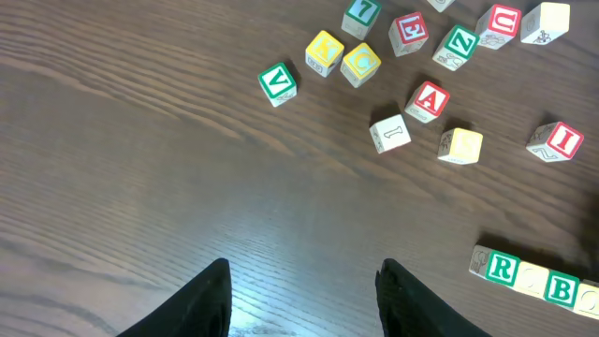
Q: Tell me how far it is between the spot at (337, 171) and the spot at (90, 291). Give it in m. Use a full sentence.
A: The 3D distance between the spot at (337, 171) and the spot at (90, 291) comes to 0.302 meters.
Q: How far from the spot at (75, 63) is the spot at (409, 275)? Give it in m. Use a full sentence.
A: The spot at (409, 275) and the spot at (75, 63) sit about 0.424 meters from each other.
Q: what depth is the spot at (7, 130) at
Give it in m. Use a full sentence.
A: The spot at (7, 130) has a depth from the camera of 0.344 meters.
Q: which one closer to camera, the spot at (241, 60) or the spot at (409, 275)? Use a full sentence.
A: Comparing the spot at (241, 60) and the spot at (409, 275), the smaller distance from the camera belongs to the spot at (409, 275).
